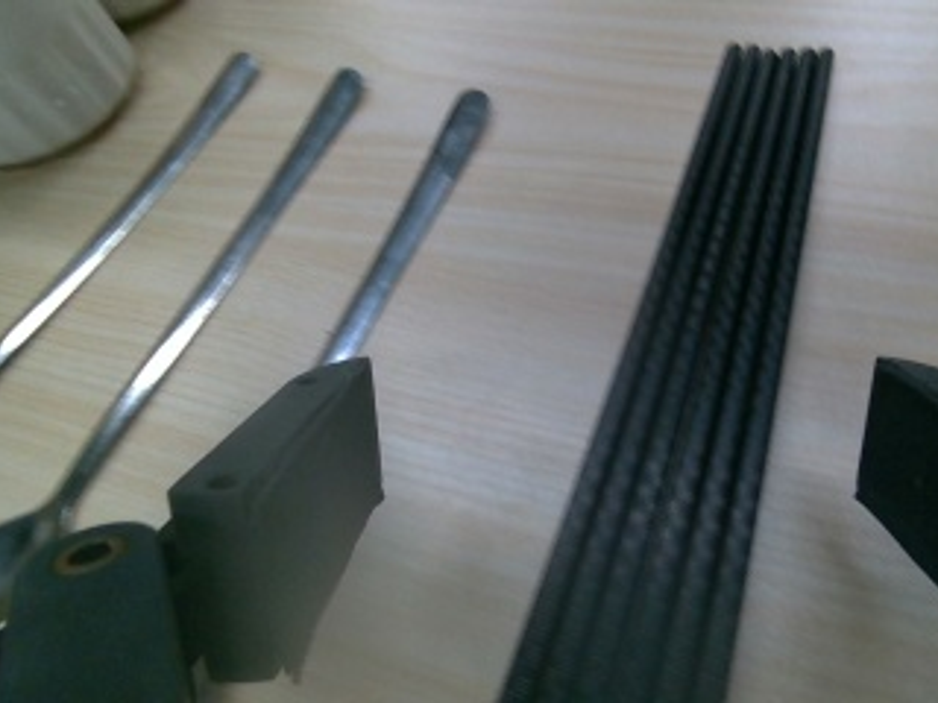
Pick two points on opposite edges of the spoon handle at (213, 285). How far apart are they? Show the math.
Physical size ≈ 13.7 cm
Edge pixels: (56, 516), (358, 73)
Size in the image = √((358 - 56)² + (516 - 73)²) = 536 px
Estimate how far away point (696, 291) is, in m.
0.139
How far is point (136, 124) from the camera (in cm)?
19.2
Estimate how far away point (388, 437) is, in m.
0.133
